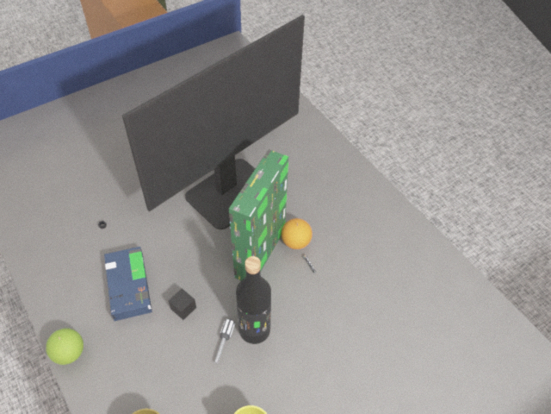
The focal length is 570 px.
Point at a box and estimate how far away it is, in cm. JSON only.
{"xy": [127, 284], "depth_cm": 139.6}
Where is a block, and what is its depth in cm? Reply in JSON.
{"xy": [182, 304], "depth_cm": 135.5}
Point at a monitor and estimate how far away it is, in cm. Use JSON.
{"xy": [216, 123], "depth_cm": 136.6}
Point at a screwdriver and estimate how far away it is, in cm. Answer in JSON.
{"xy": [225, 335], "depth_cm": 133.0}
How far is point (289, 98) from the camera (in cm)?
152.7
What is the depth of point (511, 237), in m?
2.394
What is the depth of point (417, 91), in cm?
293.9
